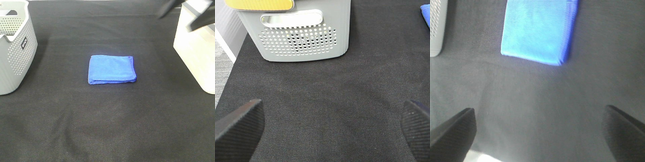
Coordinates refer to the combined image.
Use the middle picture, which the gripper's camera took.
tool-frame up/down offset to the yellow-trimmed handle at (x=255, y=3) = 5.6 centimeters up
gripper advance needed to reach the yellow-trimmed handle at (x=255, y=3) = 24.4 centimeters
the yellow-trimmed handle at (x=255, y=3) left/right of gripper = left
